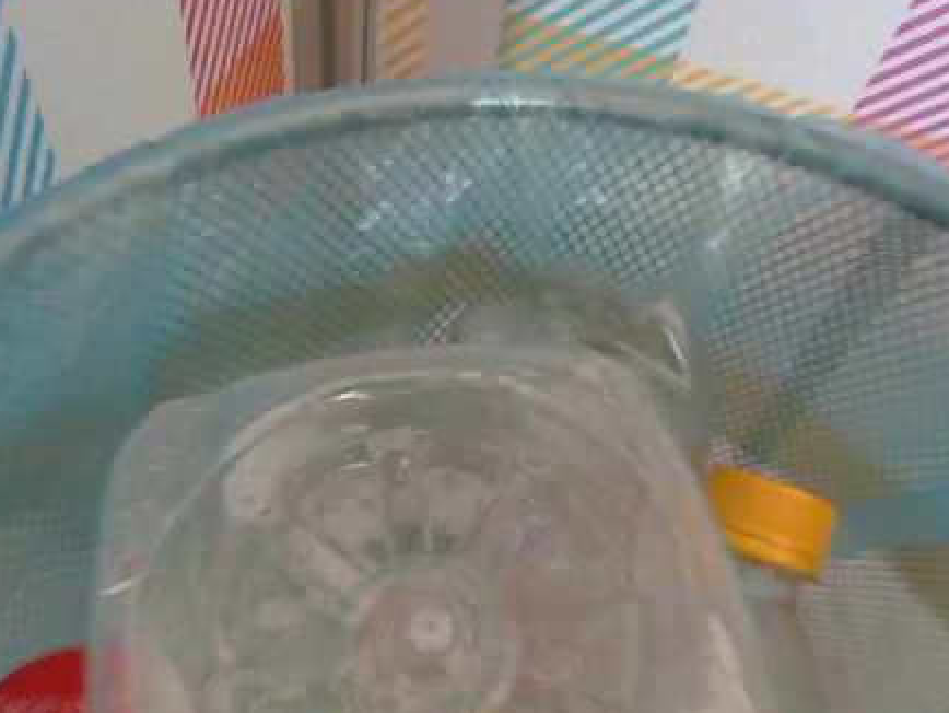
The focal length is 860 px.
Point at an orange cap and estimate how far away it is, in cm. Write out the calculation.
Location: (775, 523)
Edges: (754, 558), (780, 481)
Size in pixels = sqrt((780 - 754)**2 + (558 - 481)**2) = 81 px
Real size ~ 1.8 cm
Depth = focal length * real size / size in pixels = 860 * 1.8 / 81 = 19.1 cm
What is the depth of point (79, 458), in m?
0.162
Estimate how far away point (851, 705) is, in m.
0.256
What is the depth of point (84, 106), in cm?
27.2
